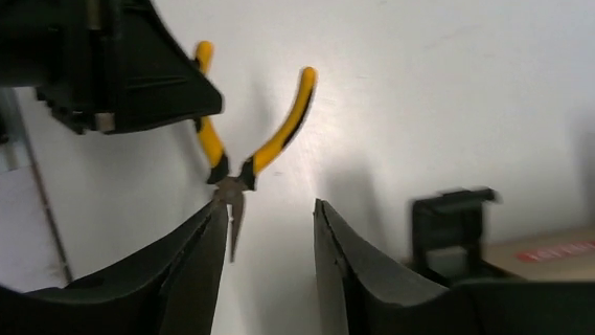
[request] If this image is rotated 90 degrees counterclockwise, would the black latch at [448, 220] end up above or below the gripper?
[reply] above
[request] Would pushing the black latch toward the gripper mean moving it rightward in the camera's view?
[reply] no
